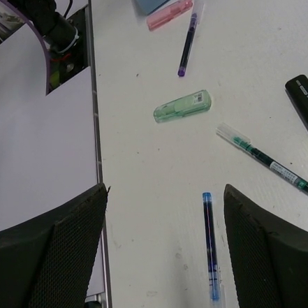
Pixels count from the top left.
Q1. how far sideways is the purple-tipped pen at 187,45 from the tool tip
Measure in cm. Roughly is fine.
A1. right by 2

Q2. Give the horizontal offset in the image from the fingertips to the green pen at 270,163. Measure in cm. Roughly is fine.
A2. right by 11

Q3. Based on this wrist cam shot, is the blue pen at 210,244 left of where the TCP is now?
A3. nope

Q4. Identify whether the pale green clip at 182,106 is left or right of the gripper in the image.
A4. right

